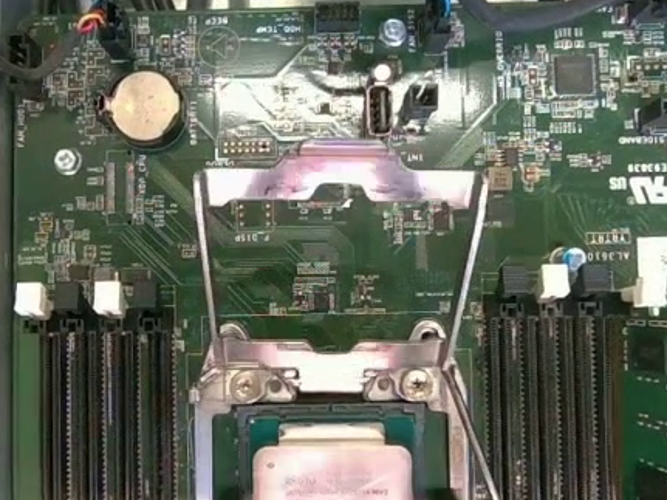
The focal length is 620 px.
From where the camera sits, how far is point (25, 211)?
0.172m

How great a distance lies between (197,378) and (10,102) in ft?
0.316

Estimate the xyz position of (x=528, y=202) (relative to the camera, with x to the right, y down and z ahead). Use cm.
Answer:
(5.5, -1.3, 17.8)

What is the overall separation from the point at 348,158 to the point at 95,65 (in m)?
0.096

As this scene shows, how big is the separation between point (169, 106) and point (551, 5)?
0.110m

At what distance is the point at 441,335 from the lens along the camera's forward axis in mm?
172

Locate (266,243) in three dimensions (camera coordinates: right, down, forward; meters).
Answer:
(-0.019, -0.002, 0.174)

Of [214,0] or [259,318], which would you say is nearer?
[259,318]

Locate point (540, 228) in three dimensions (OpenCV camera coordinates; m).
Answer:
(0.058, -0.006, 0.177)

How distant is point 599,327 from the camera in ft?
0.555

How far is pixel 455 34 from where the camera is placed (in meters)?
0.182

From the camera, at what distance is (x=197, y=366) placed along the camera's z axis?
0.169 m

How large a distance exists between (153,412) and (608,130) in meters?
0.152

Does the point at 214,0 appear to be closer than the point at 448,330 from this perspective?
No

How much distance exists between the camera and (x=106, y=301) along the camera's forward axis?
15.3 cm

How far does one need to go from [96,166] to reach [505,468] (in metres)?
0.143

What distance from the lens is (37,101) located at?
0.575 ft

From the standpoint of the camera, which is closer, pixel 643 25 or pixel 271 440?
pixel 271 440

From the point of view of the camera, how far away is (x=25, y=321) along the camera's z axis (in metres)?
0.165

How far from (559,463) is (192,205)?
12.5cm

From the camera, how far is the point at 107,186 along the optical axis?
17.4 cm
